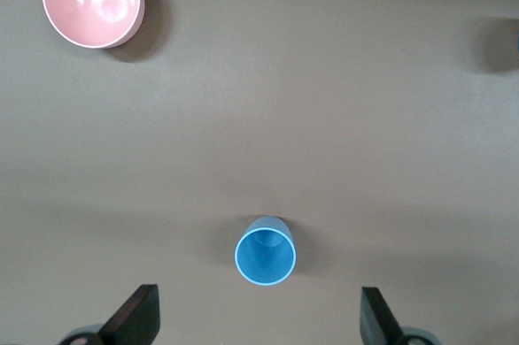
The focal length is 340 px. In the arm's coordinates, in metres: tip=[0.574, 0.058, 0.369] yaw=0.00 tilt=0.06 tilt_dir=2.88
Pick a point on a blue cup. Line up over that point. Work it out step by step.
Blue cup: at (264, 253)
Spot straight below the gripper: (290, 184)
Gap right in the picture ≈ -0.039 m
Gap up in the picture ≈ -0.103 m
Picture right, in the arm's axes = (cos(yaw), sin(yaw)) = (cos(0.00), sin(0.00)) = (1.000, 0.000)
Picture up, in the arm's axes = (-sin(yaw), cos(yaw)) = (0.000, 1.000)
Move = gap right × picture right + gap up × picture up = -0.039 × (1.000, 0.000) + (-0.103) × (0.000, 1.000) = (-0.039, -0.103) m
Target = tip + move = (0.574, 0.058) + (-0.039, -0.103) = (0.535, -0.045) m
Length of the move = √((-0.039)² + (-0.103)²) = 0.110 m
Lined up already (within 0.02 m)? 0.110 ≥ 0.02, so no
